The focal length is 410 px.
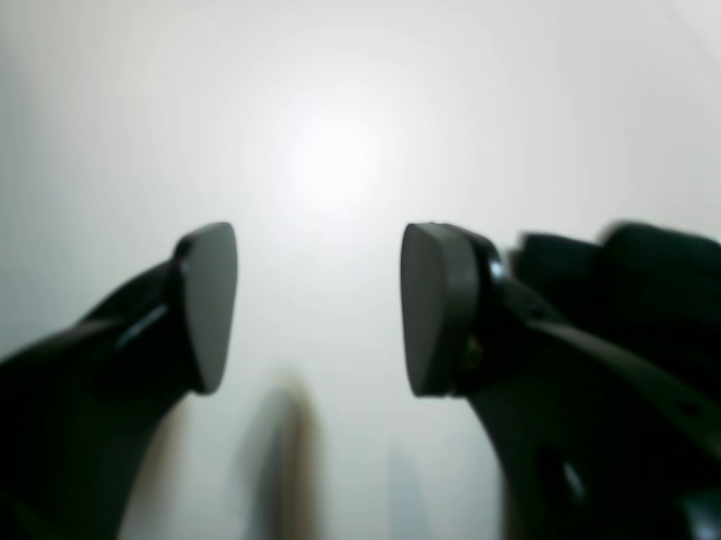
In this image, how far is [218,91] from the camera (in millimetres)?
206

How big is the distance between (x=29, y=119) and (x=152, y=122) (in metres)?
0.06

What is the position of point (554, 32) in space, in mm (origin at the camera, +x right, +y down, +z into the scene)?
(121, -149, 268)

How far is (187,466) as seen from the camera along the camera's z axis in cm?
16.5

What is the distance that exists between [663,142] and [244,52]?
10.13 inches

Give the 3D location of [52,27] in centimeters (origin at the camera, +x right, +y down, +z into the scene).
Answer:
(-15.5, -12.3, 19.1)

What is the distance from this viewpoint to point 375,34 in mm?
236

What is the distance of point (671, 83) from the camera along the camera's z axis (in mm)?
282

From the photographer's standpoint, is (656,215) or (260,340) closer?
(260,340)

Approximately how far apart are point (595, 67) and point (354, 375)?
245 mm

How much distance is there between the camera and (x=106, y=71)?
0.635ft

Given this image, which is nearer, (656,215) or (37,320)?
(37,320)

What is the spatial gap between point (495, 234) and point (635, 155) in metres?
0.11

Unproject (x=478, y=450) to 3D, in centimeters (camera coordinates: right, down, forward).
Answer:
(5.5, 8.5, 19.5)

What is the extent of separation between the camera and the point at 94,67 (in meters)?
0.19

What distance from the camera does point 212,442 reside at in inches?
6.68

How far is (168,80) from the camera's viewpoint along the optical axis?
0.658 ft

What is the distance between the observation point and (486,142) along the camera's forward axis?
0.24 metres

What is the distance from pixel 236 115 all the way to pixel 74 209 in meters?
0.09

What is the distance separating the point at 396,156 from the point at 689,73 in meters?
0.22

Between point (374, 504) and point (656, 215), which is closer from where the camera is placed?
point (374, 504)
